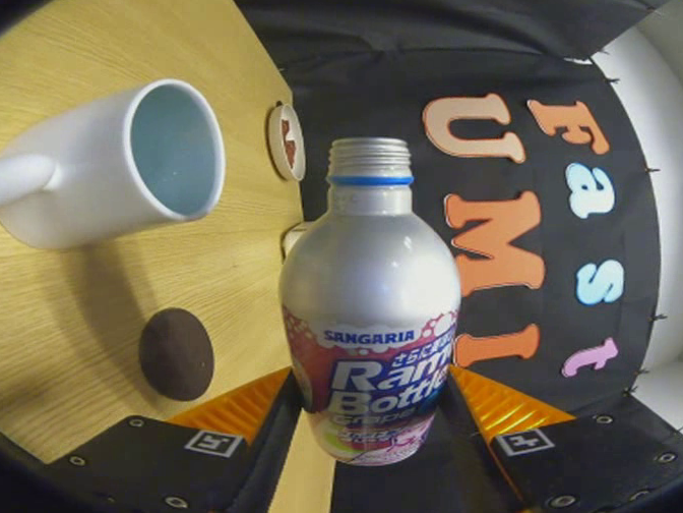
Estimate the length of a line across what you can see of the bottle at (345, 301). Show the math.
Physical size ~ 5.8 cm
Edge pixels: (282, 301), (458, 301)
Apparent size = 458 - 282 = 176 px
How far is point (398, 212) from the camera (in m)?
0.104
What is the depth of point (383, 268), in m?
0.094
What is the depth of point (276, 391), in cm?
11.6
